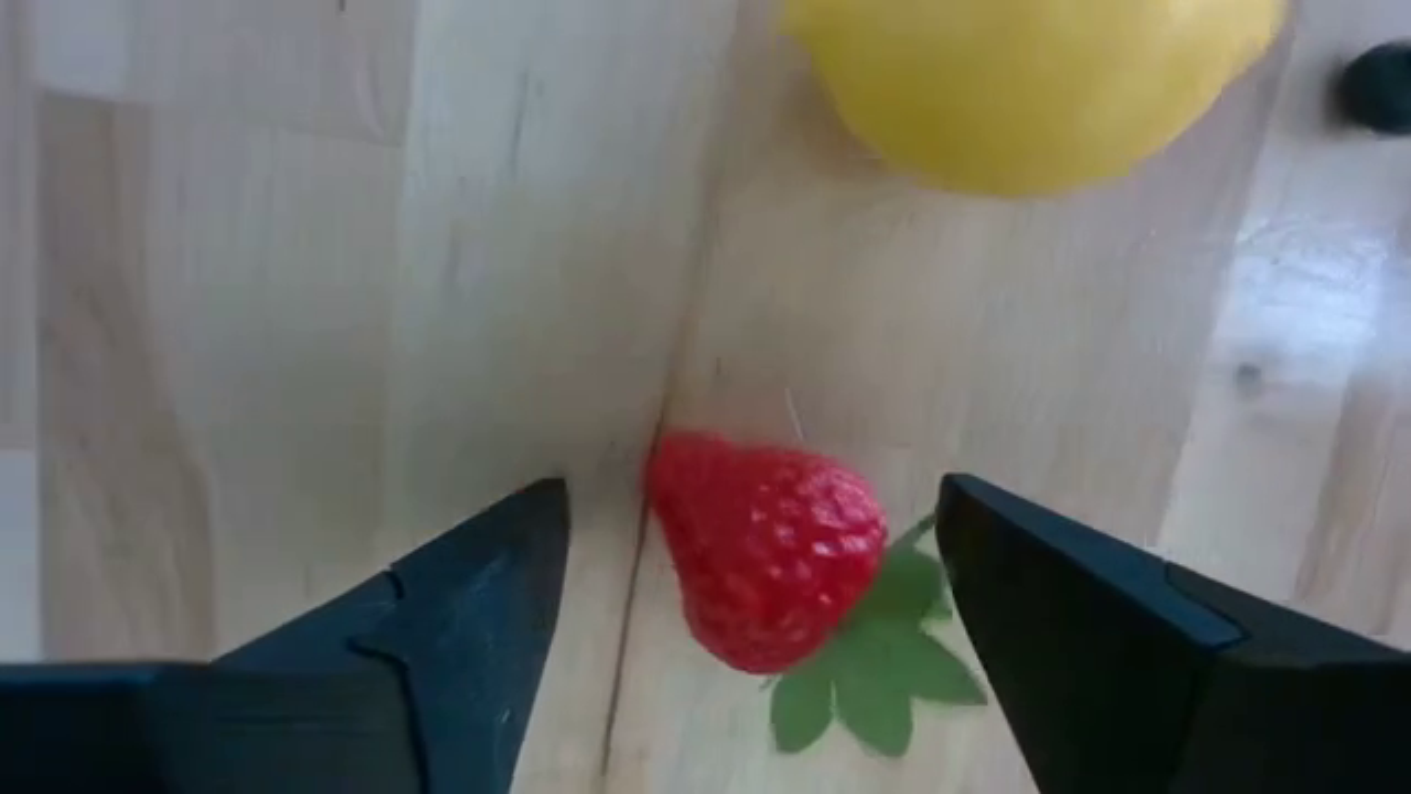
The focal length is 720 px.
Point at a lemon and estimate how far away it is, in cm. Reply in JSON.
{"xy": [1017, 98], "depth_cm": 7.5}
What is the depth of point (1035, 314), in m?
0.117
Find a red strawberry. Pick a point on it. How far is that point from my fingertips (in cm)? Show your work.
Where the fingertips would meet: pixel (770, 517), depth: about 10.9 cm
Red strawberry: pixel (772, 517), depth: about 9.2 cm
Ahead = object depth - fingertip depth = 9.2 - 10.9 = -1.7 cm
Right of the fingertips: about -0.1 cm
Down from the fingertips: about -0.3 cm
Total distance = sqrt(ahead^2 + right^2 + down^2) = sqrt((-1.7)^2 + (-0.1)^2 + (-0.3)^2) = 1.7 cm
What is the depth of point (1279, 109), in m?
0.117
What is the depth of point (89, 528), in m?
0.099
